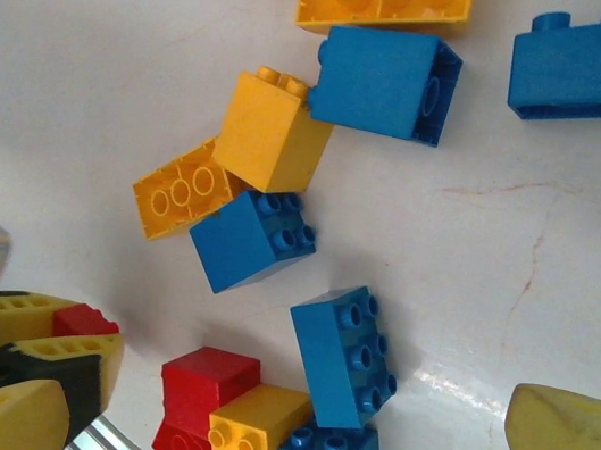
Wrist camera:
Turn the photo upside down with a half-turn. Is the blue block at (387, 82) then to the left or right of the yellow brick at (249, 428)? left
To approach the blue lego at (342, 346) from the side away from the yellow brick at (249, 428), do I come in from the right or left, in the camera view? right
After applying np.flipud to the image, which would appear higher, the yellow brick at (249, 428) or the blue lego at (342, 346)? the yellow brick
